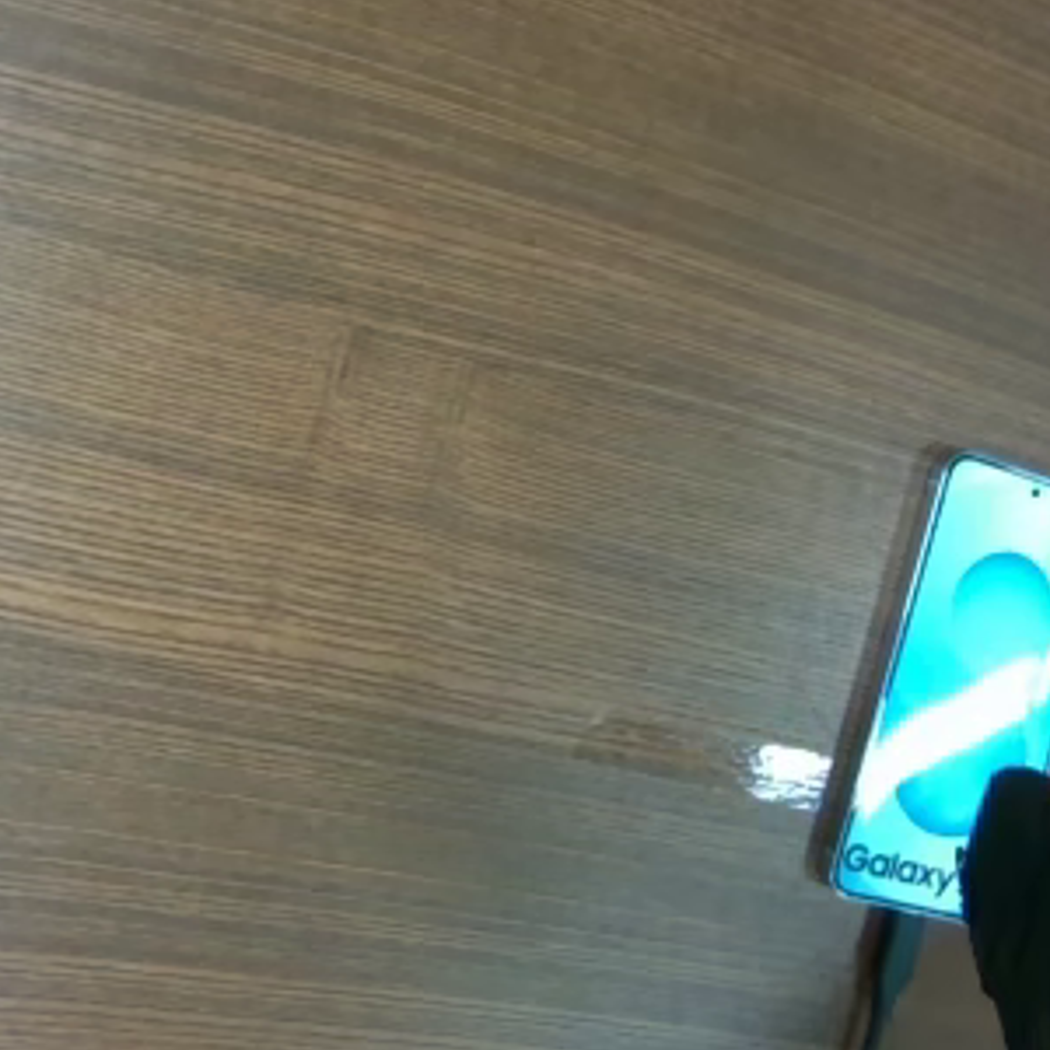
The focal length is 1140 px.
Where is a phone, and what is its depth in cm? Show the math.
Location: (1020, 533)
Opposite edges: (910, 908), (1036, 478)
Apparent size = √((1036 - 910)² + (908 - 478)²) = 448 px
True size ≈ 14.5 cm
Depth = focal length × true size / apparent size = 1140 × 14.5 / 448 = 36.9 cm
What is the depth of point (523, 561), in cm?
33.1
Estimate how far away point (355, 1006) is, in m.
0.323
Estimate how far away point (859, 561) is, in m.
0.359
